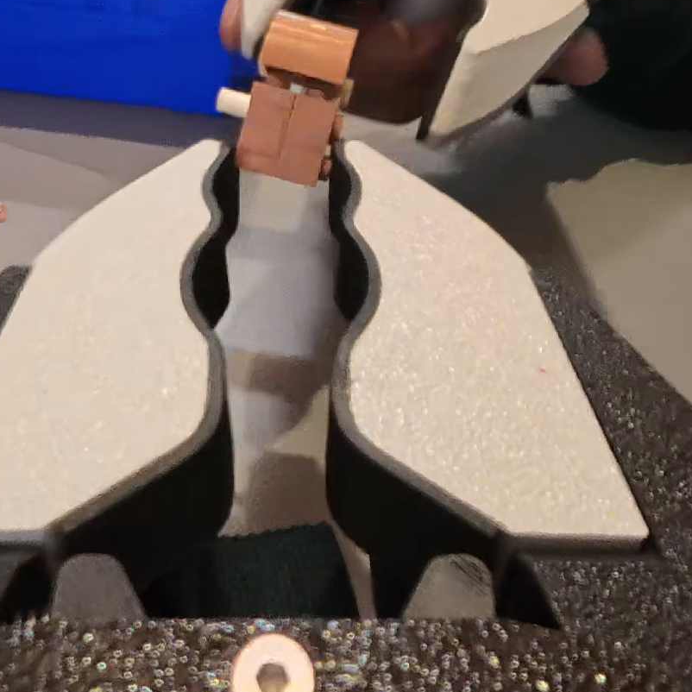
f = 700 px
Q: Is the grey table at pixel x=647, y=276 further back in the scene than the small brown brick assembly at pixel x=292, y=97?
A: yes
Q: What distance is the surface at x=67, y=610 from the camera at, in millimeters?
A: around 60 millimeters
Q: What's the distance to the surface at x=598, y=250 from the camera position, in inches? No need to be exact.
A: around 12 inches
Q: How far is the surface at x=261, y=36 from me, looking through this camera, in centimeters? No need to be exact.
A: around 14 centimeters
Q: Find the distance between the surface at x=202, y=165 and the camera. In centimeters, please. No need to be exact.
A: around 11 centimeters
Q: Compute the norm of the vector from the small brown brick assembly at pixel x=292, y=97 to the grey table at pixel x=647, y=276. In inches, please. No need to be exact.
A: around 8 inches
